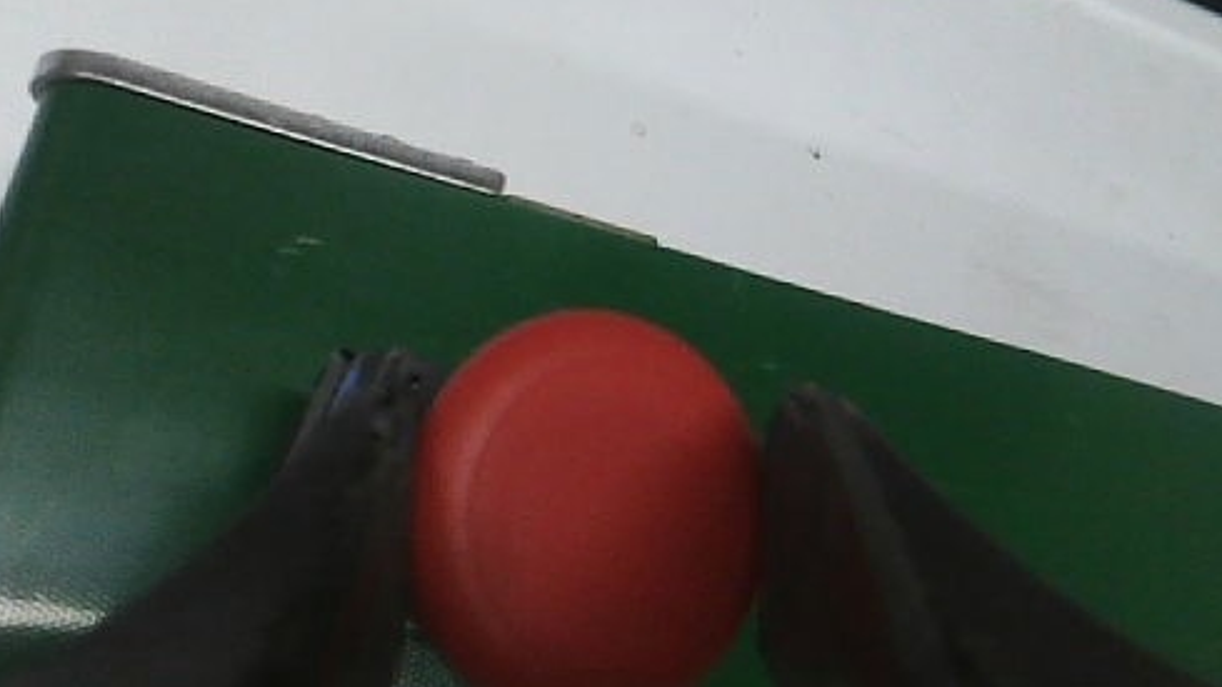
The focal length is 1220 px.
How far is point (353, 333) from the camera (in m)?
0.207
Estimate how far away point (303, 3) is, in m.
0.299
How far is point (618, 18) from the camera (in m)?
0.334
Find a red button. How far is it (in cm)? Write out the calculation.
Pixel: (586, 458)
Edges: (413, 517), (755, 517)
Span in the image = 755 − 413 = 342 px
True span ≈ 3.4 cm
Distance = focal length × true span / span in the image = 1220 × 3.4 / 342 = 12.1 cm
